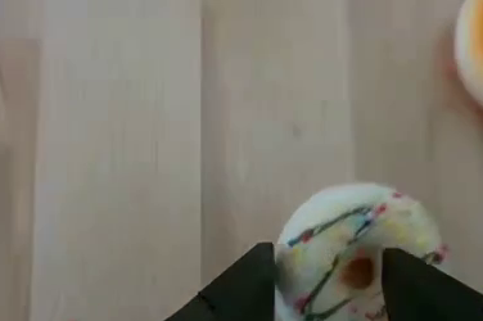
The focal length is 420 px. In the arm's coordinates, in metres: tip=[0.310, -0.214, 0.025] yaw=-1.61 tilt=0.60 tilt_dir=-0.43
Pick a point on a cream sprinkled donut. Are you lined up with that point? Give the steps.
Cream sprinkled donut: at (357, 268)
Going straight down, the gripper lands at: (331, 264)
Gap right in the image ≈ 0.008 m
Gap up in the image ≈ -0.002 m
Image right, in the arm's axes = (cos(yaw), sin(yaw)) = (cos(-1.61), sin(-1.61)) = (-0.039, -0.999)
Image up, in the arm's axes = (-sin(yaw), cos(yaw)) = (0.999, -0.039)
Move = gap right * image right + gap up * image up = 0.008 * (-0.039, -0.999) + (-0.002) * (0.999, -0.039) = (-0.002, -0.008) m
Target = tip + move = (0.310, -0.214) + (-0.002, -0.008) = (0.308, -0.222) m
Length of the move = sqrt((-0.002)^2 + (-0.008)^2) = 0.008 m
Lined up (within 0.02 m)? 0.008 < 0.02, so yes
